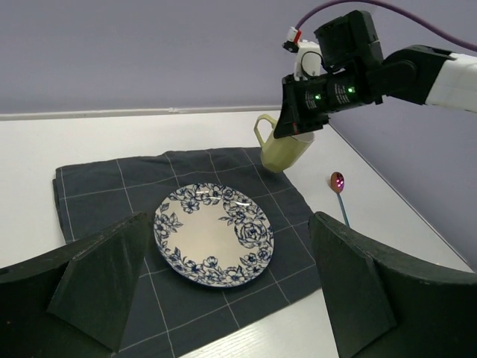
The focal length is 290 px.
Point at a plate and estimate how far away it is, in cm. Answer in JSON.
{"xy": [214, 234], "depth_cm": 52.1}
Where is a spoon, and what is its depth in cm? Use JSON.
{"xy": [337, 182], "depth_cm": 72.0}
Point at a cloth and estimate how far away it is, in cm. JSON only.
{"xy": [177, 315], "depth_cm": 41.4}
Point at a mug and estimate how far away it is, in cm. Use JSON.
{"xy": [280, 153], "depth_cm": 59.5}
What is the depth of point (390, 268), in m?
0.075
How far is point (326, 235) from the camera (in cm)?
12.4
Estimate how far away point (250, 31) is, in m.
0.702
